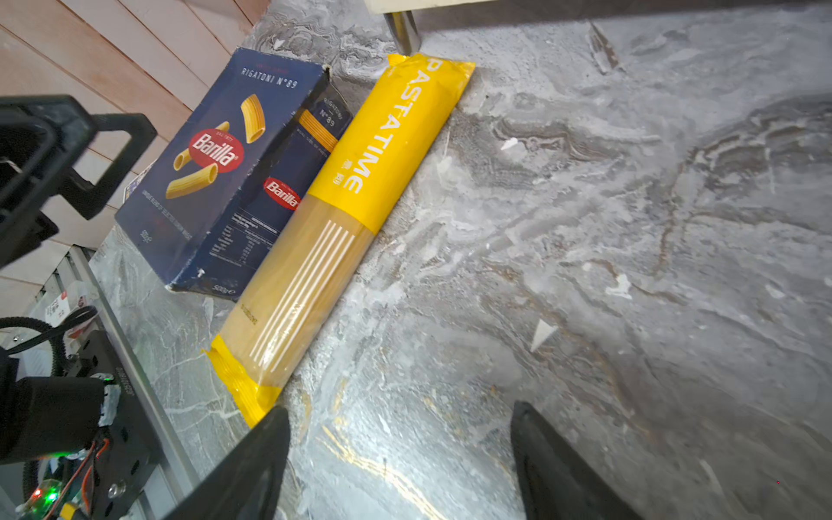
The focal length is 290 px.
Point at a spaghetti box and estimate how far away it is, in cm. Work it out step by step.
Location: (206, 212)
Endpoints: (161, 278), (305, 62)
Size in the image = √((305 − 161)² + (278 − 62)²) = 260 px
Physical size ≈ 19.3 cm
Depth = focal length × physical size ÷ size in the image = 290 × 19.3 ÷ 260 = 21.5 cm
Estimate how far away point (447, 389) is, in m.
0.179
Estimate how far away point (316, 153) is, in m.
0.253
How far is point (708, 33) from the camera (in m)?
0.189
